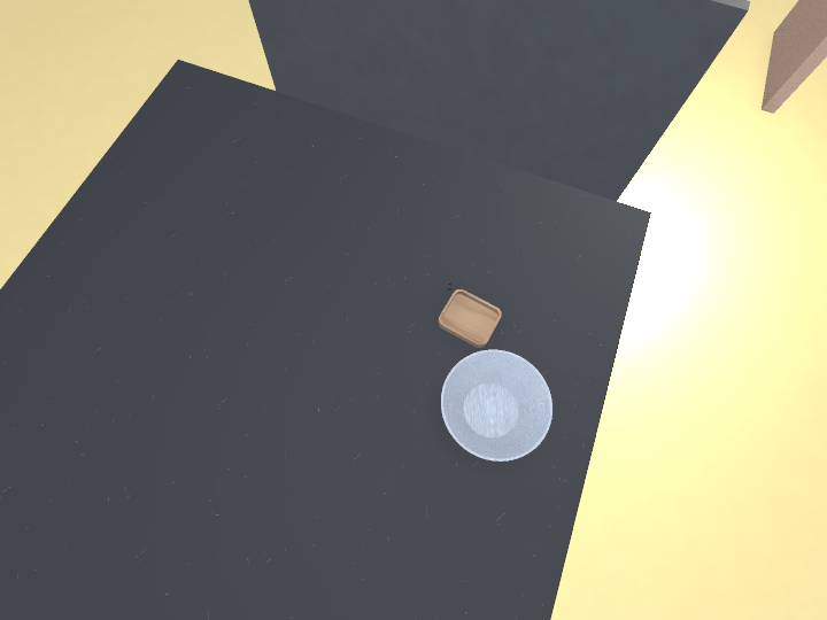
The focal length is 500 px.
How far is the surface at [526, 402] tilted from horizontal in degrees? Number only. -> 54
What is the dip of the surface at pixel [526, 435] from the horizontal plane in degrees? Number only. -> 55
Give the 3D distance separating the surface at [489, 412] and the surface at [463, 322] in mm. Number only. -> 128
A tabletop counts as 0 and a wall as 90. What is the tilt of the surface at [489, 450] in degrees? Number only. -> 56
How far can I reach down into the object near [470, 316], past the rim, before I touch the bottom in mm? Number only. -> 9
